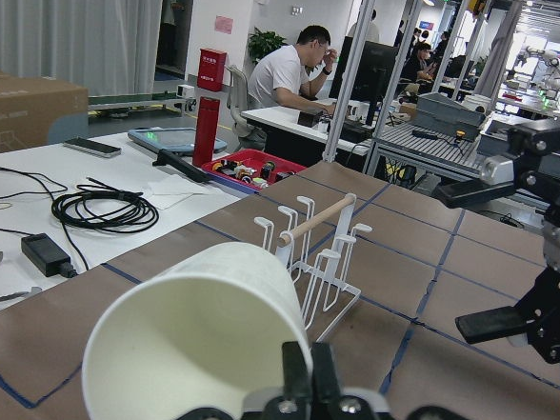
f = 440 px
Length of the straight line joining the point at column 274, row 376 and the point at column 370, row 233 in centimeters? 88.0 centimeters.
Which one's nearer, the point at column 274, row 376 or the point at column 60, row 355? The point at column 274, row 376.
Is the camera more than 10 centimeters away from the point at column 549, row 194? (Y/N) Y.
How much distance separates the camera from the point at column 193, row 316 in centimeters? 21.7 centimeters.
Work out whether the point at column 80, row 341 or the point at column 458, row 311 is the more distant one. The point at column 458, row 311.
Between the point at column 60, row 355 and the point at column 193, row 316, what's the distance in centimeters? 41.3 centimeters.
Need depth of the point at column 370, row 233 from the camera. I need it in centimeters. 105.0 centimeters.
Judging from the image, how far is the point at column 80, row 341 from the point at column 549, row 194 in centimeters? 54.6 centimeters.
